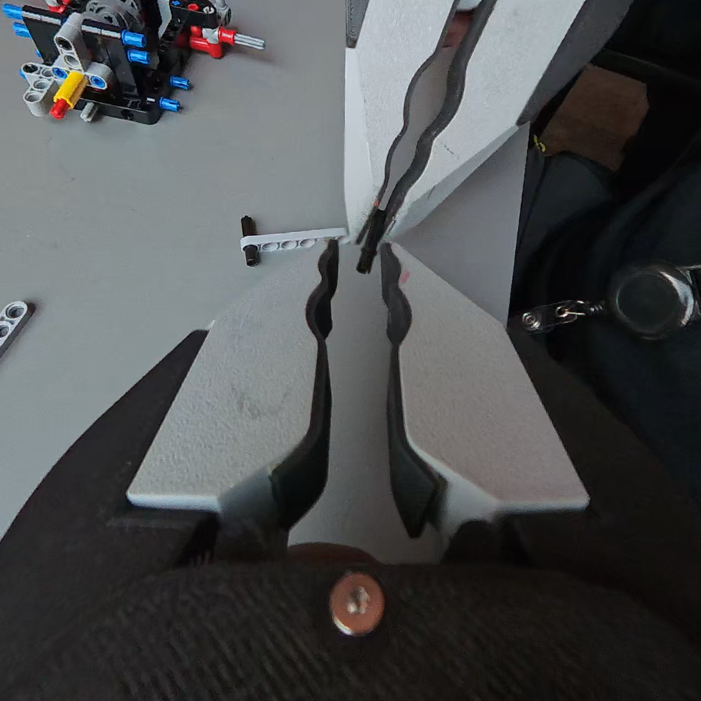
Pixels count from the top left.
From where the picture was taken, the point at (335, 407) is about 0.17 meters away.
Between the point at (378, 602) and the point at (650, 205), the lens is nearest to the point at (378, 602).
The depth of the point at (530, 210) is 0.35 meters.
